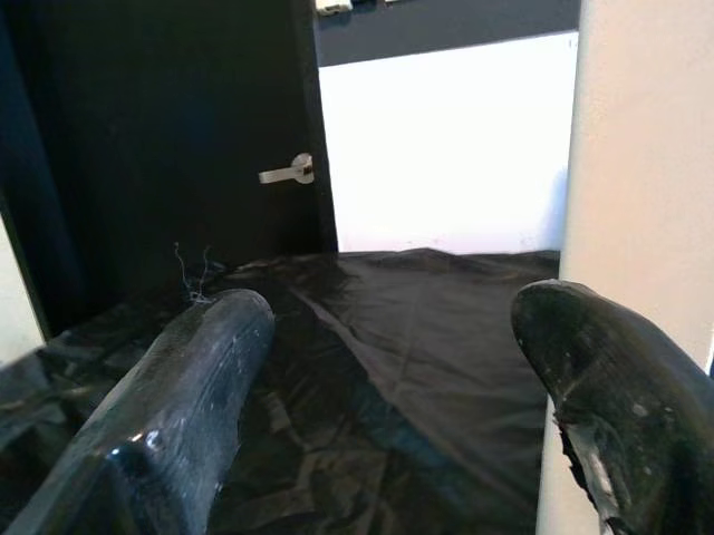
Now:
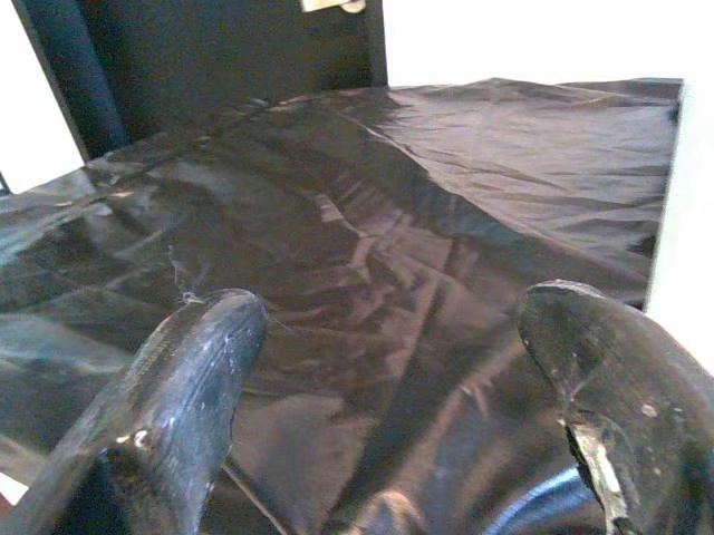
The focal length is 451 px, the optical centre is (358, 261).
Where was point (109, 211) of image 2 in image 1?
[63, 416]
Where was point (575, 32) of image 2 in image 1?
[494, 207]
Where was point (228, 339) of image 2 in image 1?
on the gripper
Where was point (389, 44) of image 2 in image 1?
[337, 212]
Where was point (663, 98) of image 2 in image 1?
hidden
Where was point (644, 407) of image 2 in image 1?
on the gripper
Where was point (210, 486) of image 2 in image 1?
on the gripper
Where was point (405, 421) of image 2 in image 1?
out of view
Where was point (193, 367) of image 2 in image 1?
on the gripper
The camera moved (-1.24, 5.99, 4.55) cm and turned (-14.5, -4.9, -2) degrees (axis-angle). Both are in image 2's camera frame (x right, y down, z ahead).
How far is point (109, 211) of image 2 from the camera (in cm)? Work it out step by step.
In image 1: (63, 416)
Lens distortion: small
Without the rotation = (63, 416) rotated by (14.5, 4.9, 2) degrees = (125, 283)
Shift in y = 283 - 211 = 72 px
Pixels from centre = 283 - 261 = 22 px
Depth = (focal length * move down - pixels from centre * move ahead) / shift = (451 * 5.99 - 22 * 4.55) / 72 = (2701.49 - 100.1) / 72 = 2601.39 / 72 = 36.1 cm
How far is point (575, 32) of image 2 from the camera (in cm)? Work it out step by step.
In image 1: (494, 207)
Lens distortion: small
Without the rotation = (494, 207) rotated by (14.5, 4.9, 2) degrees = (552, 87)
Shift in y = 87 - 32 = 55 px
Pixels from centre = 87 - 261 = -174 px
Depth = (focal length * move down - pixels from centre * move ahead) / shift = (451 * 5.99 - (-174) * 4.55) / 55 = (2701.49 - (-791.7)) / 55 = 3493.19 / 55 = 63.5 cm
